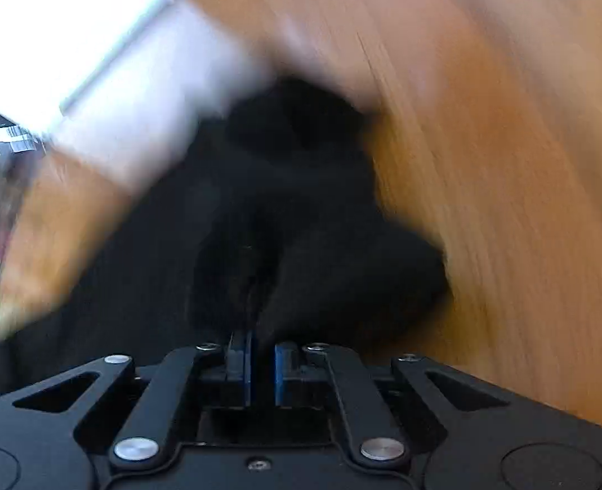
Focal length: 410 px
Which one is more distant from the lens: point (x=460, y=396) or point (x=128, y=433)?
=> Point (x=460, y=396).
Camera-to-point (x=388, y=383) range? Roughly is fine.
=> 9 cm.
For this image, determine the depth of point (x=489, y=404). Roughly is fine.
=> 7 cm.
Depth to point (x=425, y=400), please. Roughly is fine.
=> 7 cm.
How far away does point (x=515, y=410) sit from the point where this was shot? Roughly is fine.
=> 7 cm.
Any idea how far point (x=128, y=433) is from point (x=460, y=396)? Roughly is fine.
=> 6 cm.
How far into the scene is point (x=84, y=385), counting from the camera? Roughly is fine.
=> 8 cm.
